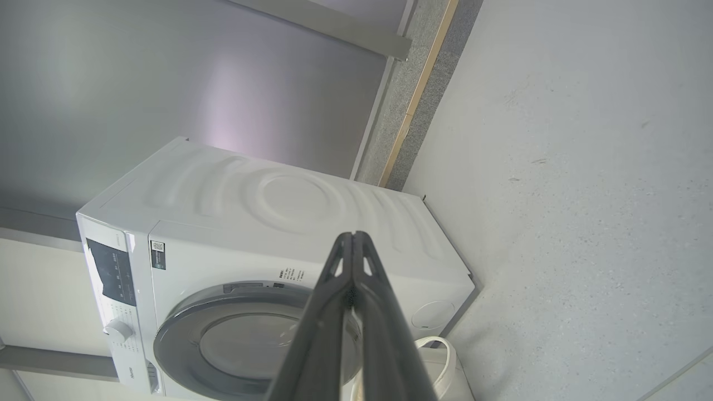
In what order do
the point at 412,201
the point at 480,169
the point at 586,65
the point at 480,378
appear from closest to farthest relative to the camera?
the point at 586,65
the point at 480,378
the point at 480,169
the point at 412,201

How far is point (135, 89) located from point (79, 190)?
608 millimetres

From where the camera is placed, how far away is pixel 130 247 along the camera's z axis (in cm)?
47.7

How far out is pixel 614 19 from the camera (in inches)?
18.72

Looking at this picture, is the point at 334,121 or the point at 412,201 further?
the point at 334,121

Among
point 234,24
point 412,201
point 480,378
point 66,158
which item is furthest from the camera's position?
point 66,158

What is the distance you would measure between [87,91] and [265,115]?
0.748 metres

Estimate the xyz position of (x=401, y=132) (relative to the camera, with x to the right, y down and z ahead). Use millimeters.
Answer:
(186, -266, 1093)

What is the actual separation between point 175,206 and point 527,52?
0.901 m

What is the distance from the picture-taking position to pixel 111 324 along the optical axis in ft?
1.865

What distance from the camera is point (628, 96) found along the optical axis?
0.436 metres

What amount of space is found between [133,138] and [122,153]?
3.89 inches

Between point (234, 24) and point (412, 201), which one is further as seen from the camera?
point (234, 24)

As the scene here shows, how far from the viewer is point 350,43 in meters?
1.193

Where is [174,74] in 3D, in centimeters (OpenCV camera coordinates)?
(-77.3, -52.9, 114.5)

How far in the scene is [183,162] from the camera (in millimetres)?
697

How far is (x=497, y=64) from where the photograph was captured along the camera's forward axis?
78.4cm

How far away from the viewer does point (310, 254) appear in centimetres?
56.5

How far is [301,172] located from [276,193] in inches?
6.27

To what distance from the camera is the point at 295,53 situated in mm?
1180

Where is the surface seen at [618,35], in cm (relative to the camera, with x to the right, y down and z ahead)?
(47.4, -29.5, 46.6)

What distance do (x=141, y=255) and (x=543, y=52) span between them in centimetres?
95.1

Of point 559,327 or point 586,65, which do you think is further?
point 586,65
